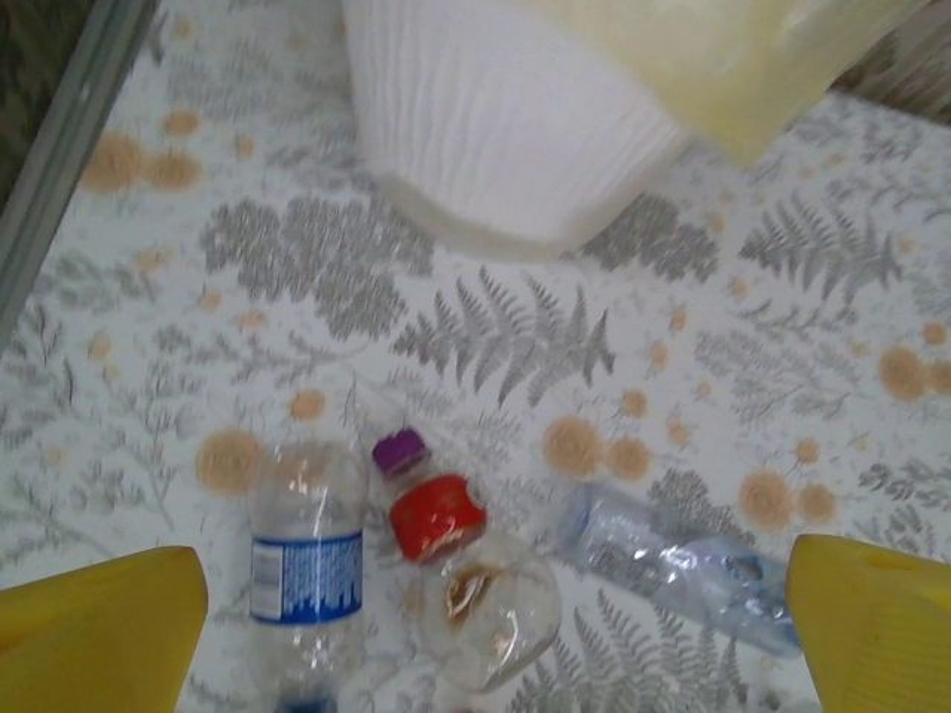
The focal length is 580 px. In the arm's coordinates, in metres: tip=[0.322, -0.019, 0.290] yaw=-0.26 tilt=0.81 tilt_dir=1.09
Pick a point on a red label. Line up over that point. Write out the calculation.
Red label: pixel (434, 519)
Where the gripper would land: (391, 560)
Error right in the picture ≈ 0.018 m
Error up in the picture ≈ 0.021 m
Picture right, in the arm's axes = (cos(yaw), sin(yaw)) = (cos(-0.26), sin(-0.26)) = (0.966, -0.257)
Picture up, in the arm's axes = (-sin(yaw), cos(yaw)) = (0.257, 0.966)
Move = error right × picture right + error up × picture up = 0.018 × (0.966, -0.257) + 0.021 × (0.257, 0.966) = (0.023, 0.016) m
New position = tip + move = (0.322, -0.019) + (0.023, 0.016) = (0.345, -0.003) m
Length of the move = √(0.023² + 0.016²) = 0.028 m
Already lined up (within 0.02 m)? 0.028 ≥ 0.02, so no
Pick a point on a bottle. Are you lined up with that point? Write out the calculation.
Bottle: pixel (308, 505)
Where the gripper would land: (391, 560)
Error right in the picture ≈ -0.047 m
Error up in the picture ≈ 0.028 m
Picture right, in the arm's axes = (cos(yaw), sin(yaw)) = (cos(-0.26), sin(-0.26)) = (0.966, -0.257)
Picture up, in the arm's axes = (-sin(yaw), cos(yaw)) = (0.257, 0.966)
Move = error right × picture right + error up × picture up = -0.047 × (0.966, -0.257) + 0.028 × (0.257, 0.966) = (-0.038, 0.039) m
New position = tip + move = (0.322, -0.019) + (-0.038, 0.039) = (0.284, 0.020) m
Length of the move = √((-0.038)² + 0.039²) = 0.054 m
Lined up (within 0.02 m)? 0.054 ≥ 0.02, so no
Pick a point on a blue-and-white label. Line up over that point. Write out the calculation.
Blue-and-white label: pixel (305, 580)
Where the gripper would land: (391, 560)
Error right in the picture ≈ -0.045 m
Error up in the picture ≈ -0.008 m
Picture right, in the arm's axes = (cos(yaw), sin(yaw)) = (cos(-0.26), sin(-0.26)) = (0.966, -0.257)
Picture up, in the arm's axes = (-sin(yaw), cos(yaw)) = (0.257, 0.966)
Move = error right × picture right + error up × picture up = -0.045 × (0.966, -0.257) + (-0.008) × (0.257, 0.966) = (-0.046, 0.004) m
New position = tip + move = (0.322, -0.019) + (-0.046, 0.004) = (0.276, -0.015) m
Length of the move = √((-0.046)² + 0.004²) = 0.046 m
Already lined up (within 0.02 m)? 0.046 ≥ 0.02, so no
